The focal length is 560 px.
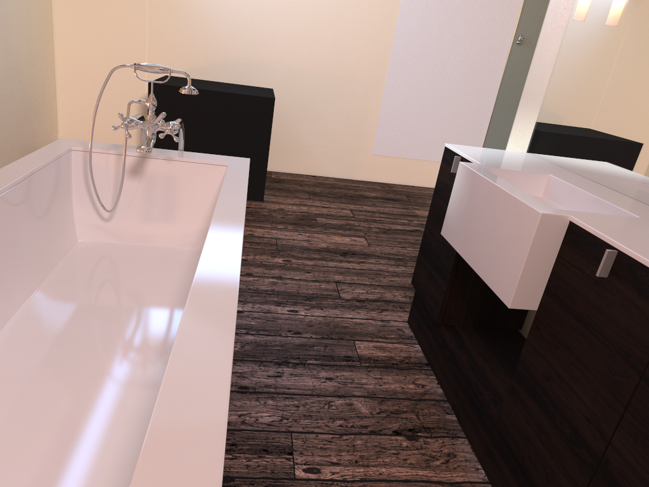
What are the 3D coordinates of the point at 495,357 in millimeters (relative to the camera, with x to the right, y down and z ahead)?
(618, 330, 2033)

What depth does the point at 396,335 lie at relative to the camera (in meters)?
2.54

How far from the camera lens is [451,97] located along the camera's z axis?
5.22m

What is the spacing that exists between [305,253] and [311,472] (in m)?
1.82

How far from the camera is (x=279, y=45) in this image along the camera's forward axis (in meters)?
4.90

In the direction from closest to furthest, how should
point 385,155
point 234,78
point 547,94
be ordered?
point 547,94
point 234,78
point 385,155

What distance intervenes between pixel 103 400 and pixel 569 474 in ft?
3.69

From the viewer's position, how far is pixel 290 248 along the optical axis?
11.2 feet

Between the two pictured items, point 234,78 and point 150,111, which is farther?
point 234,78

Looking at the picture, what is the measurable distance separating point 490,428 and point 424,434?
244mm

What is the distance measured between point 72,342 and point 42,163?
0.73 metres

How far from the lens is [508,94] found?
501 cm

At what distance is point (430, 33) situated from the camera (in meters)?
4.99

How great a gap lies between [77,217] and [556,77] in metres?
2.01

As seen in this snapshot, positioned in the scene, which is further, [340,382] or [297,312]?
[297,312]

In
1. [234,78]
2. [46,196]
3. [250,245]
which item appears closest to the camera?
[46,196]

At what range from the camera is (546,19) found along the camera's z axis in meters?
2.38

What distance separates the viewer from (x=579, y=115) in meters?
2.03

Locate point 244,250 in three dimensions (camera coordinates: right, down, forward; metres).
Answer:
(-0.46, -0.09, 3.27)

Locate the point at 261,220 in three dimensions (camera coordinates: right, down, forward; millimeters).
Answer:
(-431, -308, 3843)

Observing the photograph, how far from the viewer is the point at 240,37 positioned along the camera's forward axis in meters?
4.85

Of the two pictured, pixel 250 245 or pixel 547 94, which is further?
pixel 250 245

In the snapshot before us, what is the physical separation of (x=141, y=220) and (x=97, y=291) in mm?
524
